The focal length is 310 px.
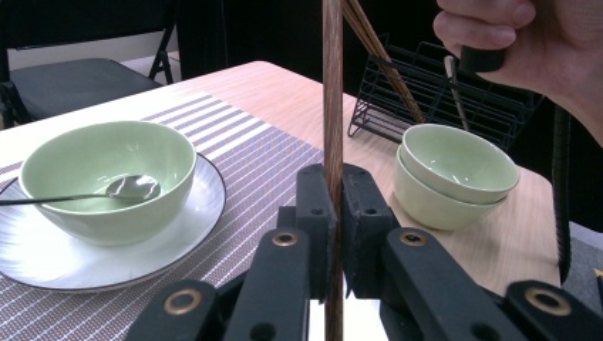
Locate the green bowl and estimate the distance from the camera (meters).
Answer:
(107, 176), 0.289 meters

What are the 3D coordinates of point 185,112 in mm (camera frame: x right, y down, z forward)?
(-174, -86, 459)

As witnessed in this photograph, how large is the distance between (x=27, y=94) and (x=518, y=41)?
3.553 ft

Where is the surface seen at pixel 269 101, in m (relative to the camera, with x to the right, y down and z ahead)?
(-0.056, -0.119, 0.535)

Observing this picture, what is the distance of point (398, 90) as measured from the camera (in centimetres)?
43.0

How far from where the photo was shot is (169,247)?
26.4 centimetres

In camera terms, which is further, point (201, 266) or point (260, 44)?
point (260, 44)

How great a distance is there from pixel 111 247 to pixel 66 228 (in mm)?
54

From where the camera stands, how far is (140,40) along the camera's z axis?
1.64 meters

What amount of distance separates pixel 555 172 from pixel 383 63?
0.739 feet

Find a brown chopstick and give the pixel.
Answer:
[332, 107]

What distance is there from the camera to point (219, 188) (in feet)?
0.99

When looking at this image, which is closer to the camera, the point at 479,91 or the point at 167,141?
the point at 167,141

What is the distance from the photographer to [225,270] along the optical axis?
266mm

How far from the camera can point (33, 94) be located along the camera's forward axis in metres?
0.82

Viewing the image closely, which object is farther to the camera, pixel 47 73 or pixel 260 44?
pixel 260 44

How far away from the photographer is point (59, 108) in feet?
2.61

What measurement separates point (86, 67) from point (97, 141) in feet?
3.12

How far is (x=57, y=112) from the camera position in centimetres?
78.1
